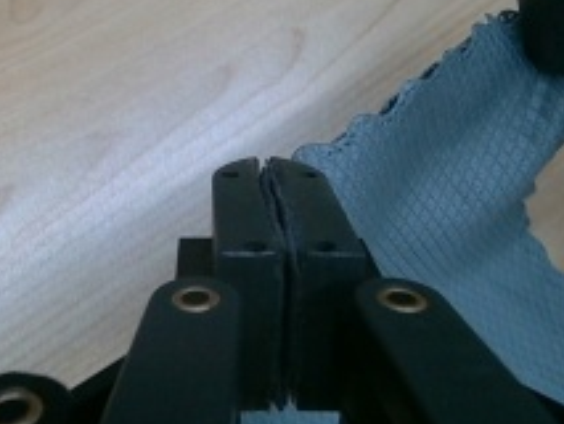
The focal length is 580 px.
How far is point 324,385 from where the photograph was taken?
3.25 inches

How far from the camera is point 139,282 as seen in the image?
0.162 m

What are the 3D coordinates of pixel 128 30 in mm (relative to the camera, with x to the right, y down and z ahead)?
(-54, -63, 192)

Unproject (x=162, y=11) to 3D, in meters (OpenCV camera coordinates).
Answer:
(-0.043, -0.072, 0.198)

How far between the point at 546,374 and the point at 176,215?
11.8cm

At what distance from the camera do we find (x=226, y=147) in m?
0.185

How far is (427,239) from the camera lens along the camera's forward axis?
0.557 ft

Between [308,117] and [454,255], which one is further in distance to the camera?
[308,117]

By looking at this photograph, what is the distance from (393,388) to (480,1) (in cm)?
21.7

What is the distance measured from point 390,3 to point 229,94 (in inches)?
3.18

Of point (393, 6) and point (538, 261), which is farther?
point (393, 6)

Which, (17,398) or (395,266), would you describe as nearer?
(17,398)

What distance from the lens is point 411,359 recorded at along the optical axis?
6.3cm

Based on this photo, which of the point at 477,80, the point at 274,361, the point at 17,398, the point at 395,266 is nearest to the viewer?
the point at 17,398

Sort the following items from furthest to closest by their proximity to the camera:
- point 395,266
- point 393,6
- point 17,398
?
point 393,6, point 395,266, point 17,398

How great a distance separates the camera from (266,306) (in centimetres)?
8.0

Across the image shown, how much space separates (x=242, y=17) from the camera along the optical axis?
0.206 meters

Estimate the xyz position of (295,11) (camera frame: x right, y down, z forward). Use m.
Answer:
(0.004, -0.075, 0.213)

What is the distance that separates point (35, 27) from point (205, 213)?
0.087 m

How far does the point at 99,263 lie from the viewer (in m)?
0.161

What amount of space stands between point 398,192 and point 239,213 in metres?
0.072

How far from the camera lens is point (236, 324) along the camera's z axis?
0.222 feet

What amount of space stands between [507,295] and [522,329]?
0.011 m
